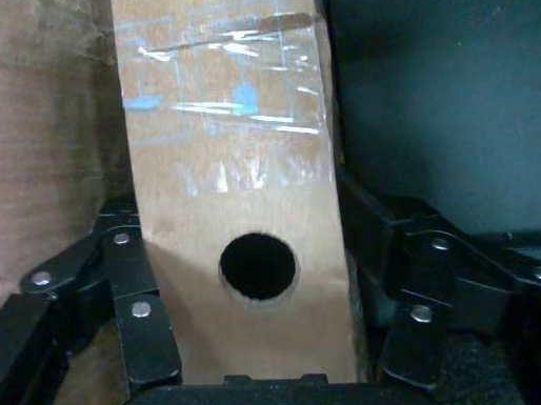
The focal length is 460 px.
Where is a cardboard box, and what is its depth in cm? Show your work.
Location: (232, 175)
Edges: (131, 162), (331, 140)
Span in pixels = sqrt((331 - 131)^2 + (162 - 140)^2) = 201 px
Real span: about 5.5 cm
Depth = focal length * real span / span in pixels = 460 * 5.5 / 201 = 12.6 cm
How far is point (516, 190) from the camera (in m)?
0.21
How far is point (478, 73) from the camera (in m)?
0.21
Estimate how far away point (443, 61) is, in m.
0.22
